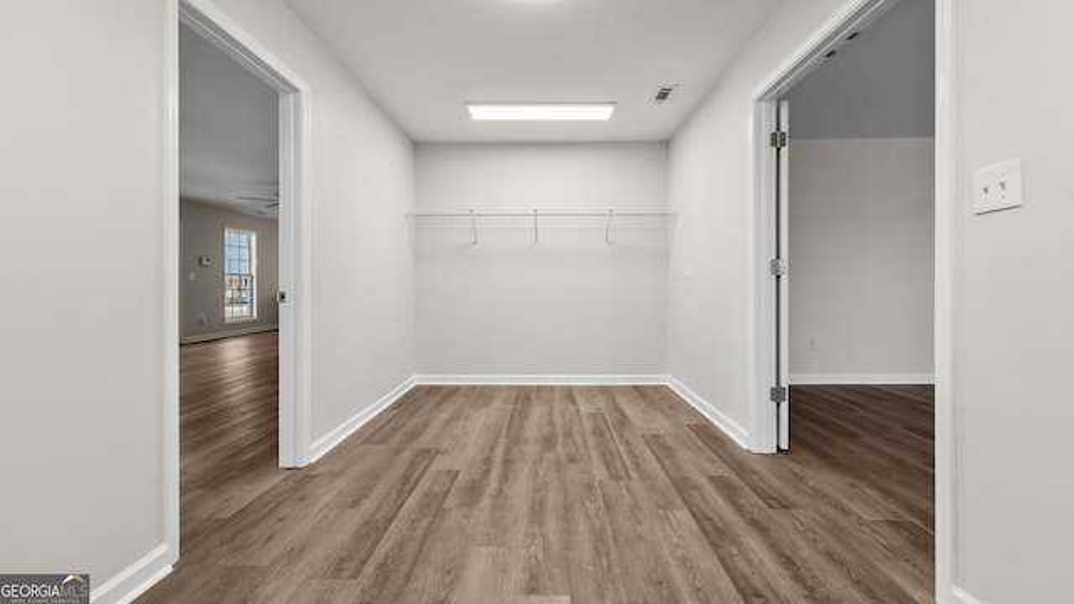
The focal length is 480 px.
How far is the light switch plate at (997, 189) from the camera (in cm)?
128.3
